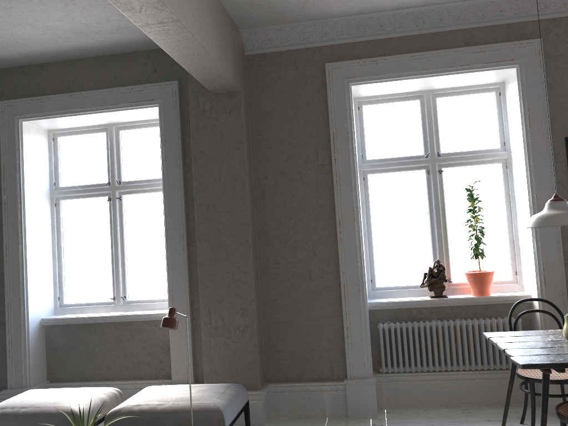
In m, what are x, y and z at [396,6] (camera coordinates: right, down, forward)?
(0.74, -1.66, 3.96)

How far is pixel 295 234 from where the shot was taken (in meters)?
4.20

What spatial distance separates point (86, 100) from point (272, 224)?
2.08 m

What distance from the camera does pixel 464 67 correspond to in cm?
405

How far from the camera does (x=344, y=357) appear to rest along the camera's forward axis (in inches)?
161

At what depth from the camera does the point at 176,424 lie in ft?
10.3

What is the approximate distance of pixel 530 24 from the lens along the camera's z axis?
4020 mm

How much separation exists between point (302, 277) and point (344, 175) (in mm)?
931

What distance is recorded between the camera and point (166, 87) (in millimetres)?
4402

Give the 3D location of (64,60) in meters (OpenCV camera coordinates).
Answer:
(-2.25, -1.42, 4.59)

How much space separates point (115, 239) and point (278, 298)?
5.93ft

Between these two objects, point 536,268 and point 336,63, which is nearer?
point 536,268

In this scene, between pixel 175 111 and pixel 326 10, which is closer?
pixel 326 10

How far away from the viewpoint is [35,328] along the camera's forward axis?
4.57m

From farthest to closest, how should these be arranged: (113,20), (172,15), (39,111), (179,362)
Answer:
(39,111), (179,362), (113,20), (172,15)

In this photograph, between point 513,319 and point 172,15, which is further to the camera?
point 513,319

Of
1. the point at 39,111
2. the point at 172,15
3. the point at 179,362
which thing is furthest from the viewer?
the point at 39,111

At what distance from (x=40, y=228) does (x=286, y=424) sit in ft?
9.76

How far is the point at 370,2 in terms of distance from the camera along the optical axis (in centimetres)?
386

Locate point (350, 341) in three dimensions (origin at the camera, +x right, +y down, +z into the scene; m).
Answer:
(0.37, 1.06, 4.07)

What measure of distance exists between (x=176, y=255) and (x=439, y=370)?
245 cm

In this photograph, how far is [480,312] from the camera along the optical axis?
4169 mm

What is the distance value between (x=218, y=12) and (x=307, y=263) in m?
2.09
